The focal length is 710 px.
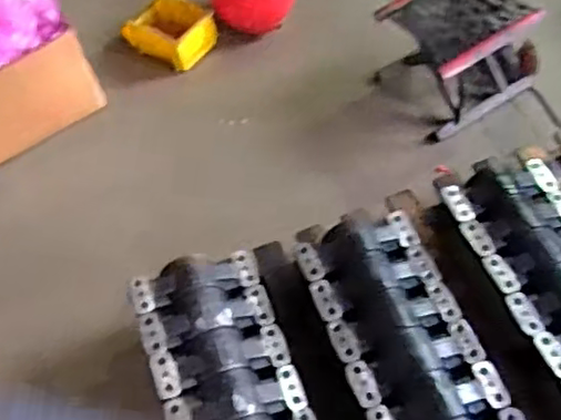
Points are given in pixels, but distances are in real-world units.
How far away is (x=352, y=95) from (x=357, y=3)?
27.4 centimetres

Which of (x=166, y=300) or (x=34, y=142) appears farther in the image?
(x=34, y=142)

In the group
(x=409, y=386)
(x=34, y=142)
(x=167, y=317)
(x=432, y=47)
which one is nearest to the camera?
(x=409, y=386)

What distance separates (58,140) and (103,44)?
275 mm

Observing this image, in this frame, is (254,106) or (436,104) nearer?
(436,104)

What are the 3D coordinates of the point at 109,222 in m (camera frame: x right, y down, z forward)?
(-0.417, 0.030, 1.783)

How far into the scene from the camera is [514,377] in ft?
3.82

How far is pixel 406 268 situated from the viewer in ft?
4.15

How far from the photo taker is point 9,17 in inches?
62.89

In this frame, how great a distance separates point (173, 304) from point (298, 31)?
845 millimetres

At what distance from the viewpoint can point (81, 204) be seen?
178.5cm

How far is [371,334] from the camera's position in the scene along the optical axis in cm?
119.0

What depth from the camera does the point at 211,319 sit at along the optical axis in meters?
1.23

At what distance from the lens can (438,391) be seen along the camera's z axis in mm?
1108

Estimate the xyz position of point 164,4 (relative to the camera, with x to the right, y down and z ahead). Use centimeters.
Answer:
(-30.7, -54.8, 192.1)

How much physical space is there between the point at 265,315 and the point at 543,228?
20.54 inches

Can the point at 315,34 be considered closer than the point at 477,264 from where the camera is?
No

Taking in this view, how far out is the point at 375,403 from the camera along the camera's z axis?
3.715ft

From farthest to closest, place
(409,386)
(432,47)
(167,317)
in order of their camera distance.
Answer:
(432,47)
(167,317)
(409,386)

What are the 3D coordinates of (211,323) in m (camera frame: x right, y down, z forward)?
(-0.117, 0.193, 1.228)

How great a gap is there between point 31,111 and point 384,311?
988 millimetres

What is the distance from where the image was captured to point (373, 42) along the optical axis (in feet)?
5.69

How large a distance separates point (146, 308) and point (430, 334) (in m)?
0.50
